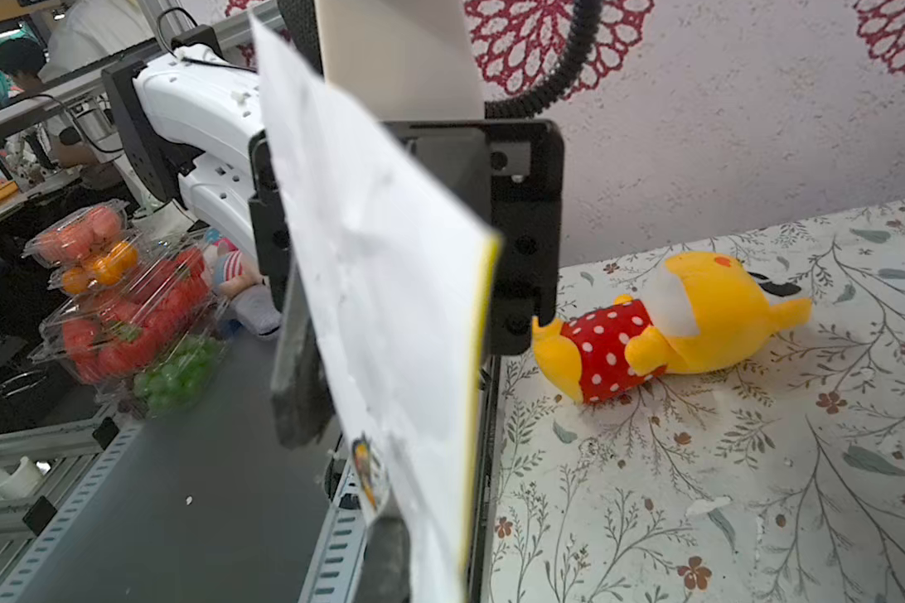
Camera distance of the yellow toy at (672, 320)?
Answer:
17.0 in
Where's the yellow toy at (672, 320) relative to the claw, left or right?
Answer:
right
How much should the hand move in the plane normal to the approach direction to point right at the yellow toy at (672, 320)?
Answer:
right 7.9 in, then down 6.2 in
